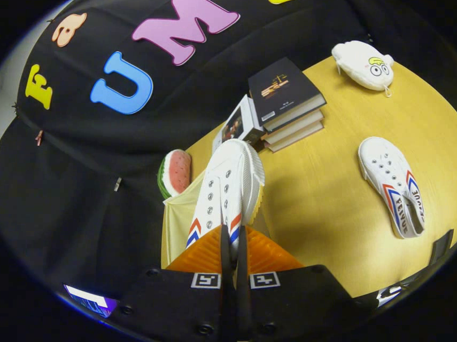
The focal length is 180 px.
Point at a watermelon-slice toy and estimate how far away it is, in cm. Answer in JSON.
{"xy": [175, 172], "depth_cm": 67.9}
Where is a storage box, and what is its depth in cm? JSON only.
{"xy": [177, 219], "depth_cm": 43.3}
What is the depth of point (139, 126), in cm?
82.4
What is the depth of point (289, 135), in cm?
43.7
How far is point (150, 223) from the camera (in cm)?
103.0
